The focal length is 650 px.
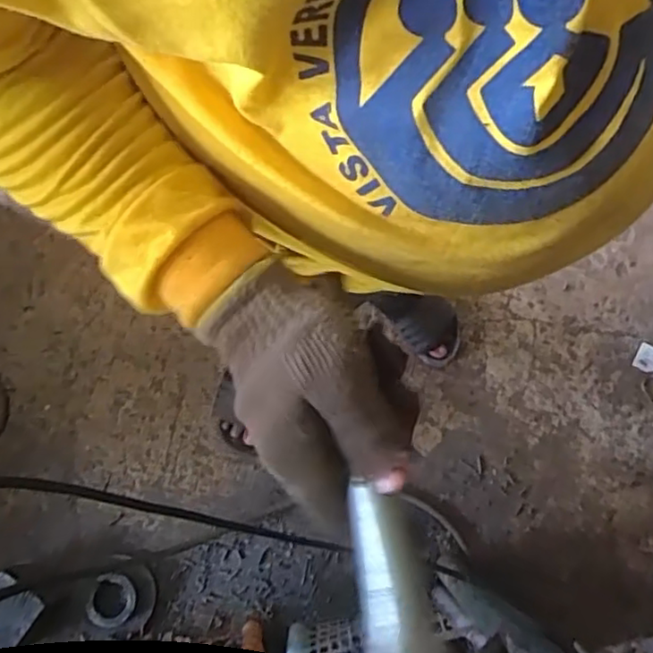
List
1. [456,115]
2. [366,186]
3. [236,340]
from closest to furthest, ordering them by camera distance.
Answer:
[456,115] → [366,186] → [236,340]

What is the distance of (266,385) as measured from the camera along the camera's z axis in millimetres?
301

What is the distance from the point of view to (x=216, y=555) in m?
1.144

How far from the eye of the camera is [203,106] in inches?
11.20

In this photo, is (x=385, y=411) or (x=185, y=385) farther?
(x=185, y=385)

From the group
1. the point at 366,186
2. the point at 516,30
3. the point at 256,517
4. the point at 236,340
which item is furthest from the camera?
the point at 256,517

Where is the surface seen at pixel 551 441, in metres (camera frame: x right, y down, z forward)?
(0.416, 0.213, 1.201)

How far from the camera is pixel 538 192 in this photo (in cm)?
27.1

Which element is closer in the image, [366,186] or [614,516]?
[366,186]

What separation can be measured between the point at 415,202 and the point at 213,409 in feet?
3.139

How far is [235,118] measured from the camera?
288mm

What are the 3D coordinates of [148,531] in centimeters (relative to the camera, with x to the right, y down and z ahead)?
(-31.4, 36.1, 114.2)

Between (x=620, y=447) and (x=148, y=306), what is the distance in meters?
1.090

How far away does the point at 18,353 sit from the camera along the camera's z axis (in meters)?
1.189

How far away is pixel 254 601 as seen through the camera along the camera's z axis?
43.93 inches

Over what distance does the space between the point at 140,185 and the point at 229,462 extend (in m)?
0.921

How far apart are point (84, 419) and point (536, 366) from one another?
0.846m

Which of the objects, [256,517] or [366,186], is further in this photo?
[256,517]

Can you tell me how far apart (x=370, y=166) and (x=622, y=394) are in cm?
109.9

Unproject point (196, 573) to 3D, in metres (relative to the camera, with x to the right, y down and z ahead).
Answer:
(-0.228, 0.432, 1.136)

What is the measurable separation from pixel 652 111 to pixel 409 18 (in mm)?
107

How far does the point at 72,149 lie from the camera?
31.5 centimetres

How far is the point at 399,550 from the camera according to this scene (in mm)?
290
